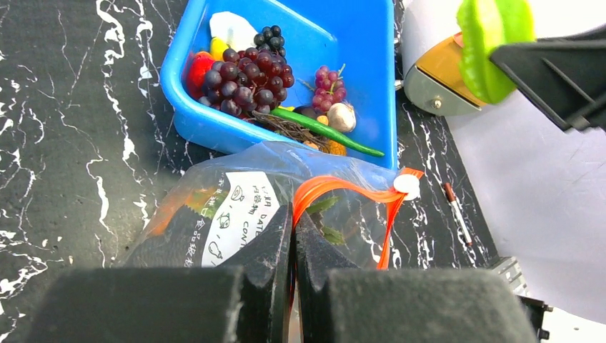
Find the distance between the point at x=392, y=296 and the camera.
0.032 m
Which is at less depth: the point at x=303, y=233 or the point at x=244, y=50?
the point at x=303, y=233
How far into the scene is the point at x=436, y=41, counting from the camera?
0.546 m
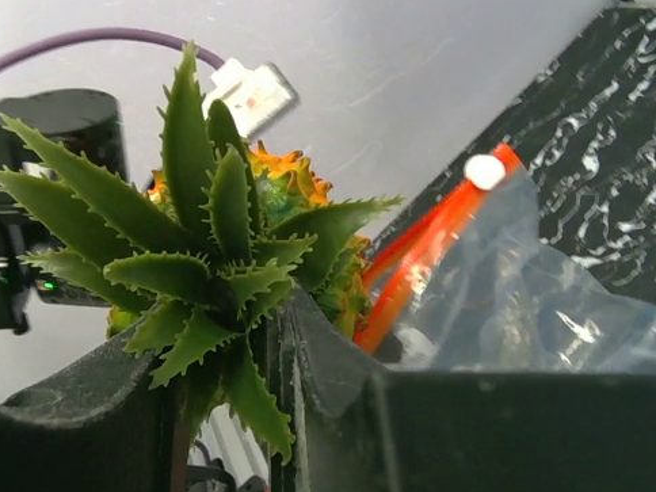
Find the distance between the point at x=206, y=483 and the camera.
0.497 m
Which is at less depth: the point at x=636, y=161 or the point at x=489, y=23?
the point at x=636, y=161
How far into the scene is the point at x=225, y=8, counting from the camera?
0.637 m
